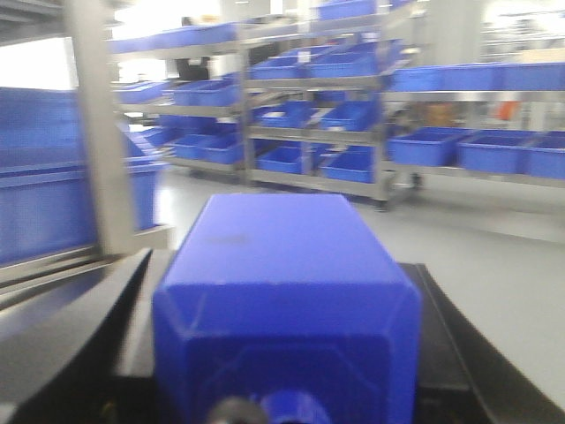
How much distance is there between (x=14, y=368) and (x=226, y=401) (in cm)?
3.2

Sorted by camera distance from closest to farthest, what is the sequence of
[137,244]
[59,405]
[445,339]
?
[59,405] < [445,339] < [137,244]

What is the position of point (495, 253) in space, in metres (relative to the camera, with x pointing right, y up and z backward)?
(1.362, -0.358, -2.658)

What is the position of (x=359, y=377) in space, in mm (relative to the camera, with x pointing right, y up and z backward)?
(14, -29, -68)

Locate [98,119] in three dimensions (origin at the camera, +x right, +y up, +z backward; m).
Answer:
(-0.291, 0.126, -0.739)

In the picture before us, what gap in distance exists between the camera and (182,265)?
0.258ft

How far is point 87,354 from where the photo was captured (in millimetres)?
72

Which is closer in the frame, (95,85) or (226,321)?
(226,321)

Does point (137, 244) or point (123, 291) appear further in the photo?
point (137, 244)

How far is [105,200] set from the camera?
2.582 feet

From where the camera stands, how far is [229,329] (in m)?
0.068

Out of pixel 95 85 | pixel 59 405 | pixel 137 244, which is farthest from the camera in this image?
pixel 137 244

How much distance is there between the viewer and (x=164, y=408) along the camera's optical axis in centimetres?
7.4

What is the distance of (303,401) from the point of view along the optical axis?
0.068 meters

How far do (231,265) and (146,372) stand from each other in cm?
2.3

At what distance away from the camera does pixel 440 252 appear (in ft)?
8.967

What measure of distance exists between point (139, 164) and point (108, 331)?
920mm

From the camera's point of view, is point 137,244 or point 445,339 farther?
point 137,244

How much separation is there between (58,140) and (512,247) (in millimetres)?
2625

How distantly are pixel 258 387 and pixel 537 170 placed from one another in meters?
3.117

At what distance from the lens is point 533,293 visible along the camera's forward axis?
220.0cm

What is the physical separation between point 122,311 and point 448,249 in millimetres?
2915

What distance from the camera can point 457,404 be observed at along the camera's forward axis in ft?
0.235
